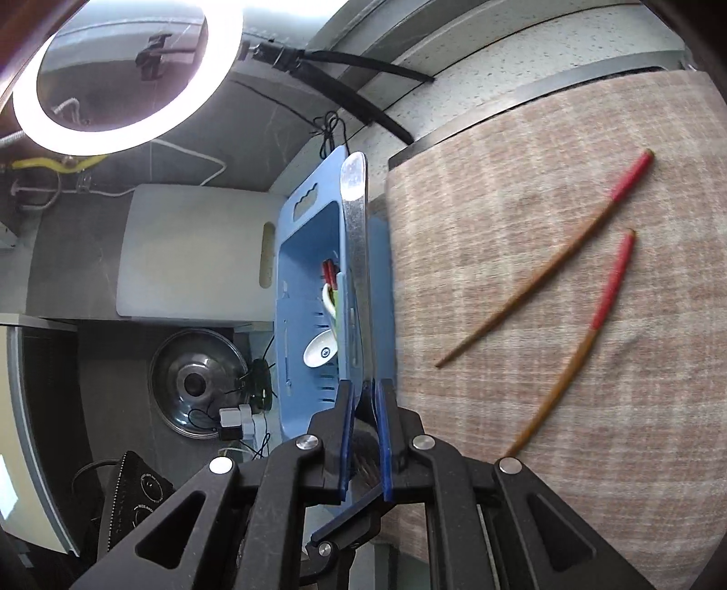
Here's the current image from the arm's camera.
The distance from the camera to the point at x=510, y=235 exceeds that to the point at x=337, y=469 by four inches.
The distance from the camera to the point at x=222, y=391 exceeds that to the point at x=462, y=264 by eighteen inches.
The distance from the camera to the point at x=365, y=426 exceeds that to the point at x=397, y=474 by two inches.
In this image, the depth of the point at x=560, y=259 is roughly five inches.
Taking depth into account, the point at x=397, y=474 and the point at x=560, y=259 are six inches apart.
